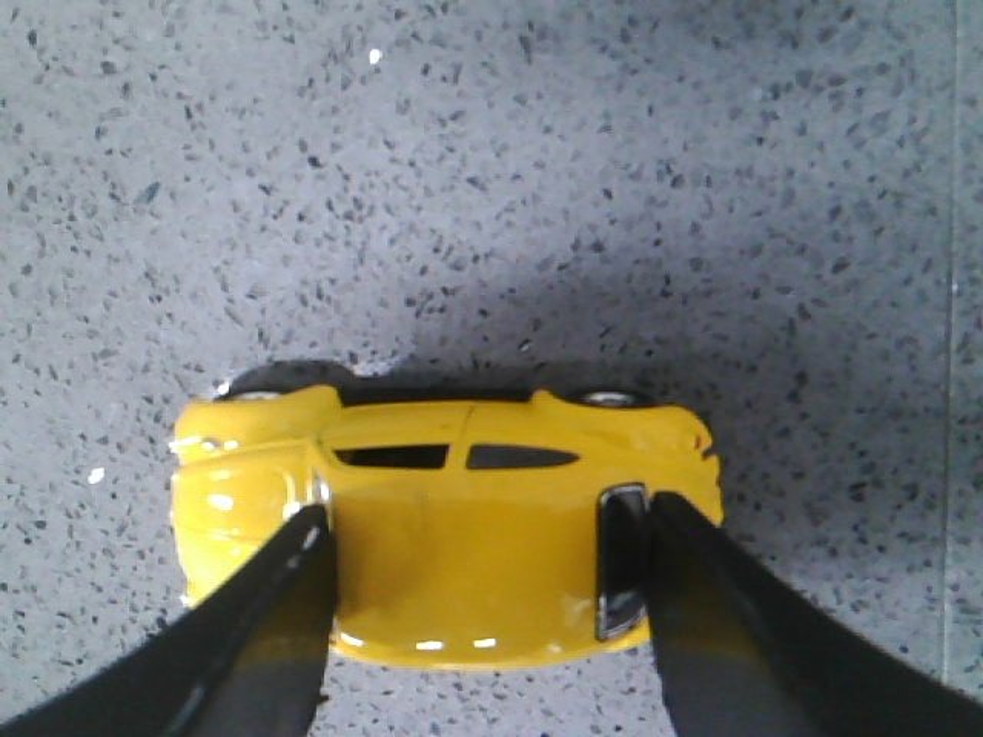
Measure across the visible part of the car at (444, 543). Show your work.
True span ≈ 4.5 cm
Edge pixels: (439, 667), (451, 397)
Apparent span = √((451 − 439)² + (667 − 397)²) = 270 px
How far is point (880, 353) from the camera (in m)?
0.146
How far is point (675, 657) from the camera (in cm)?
10.1
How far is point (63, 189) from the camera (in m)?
0.156
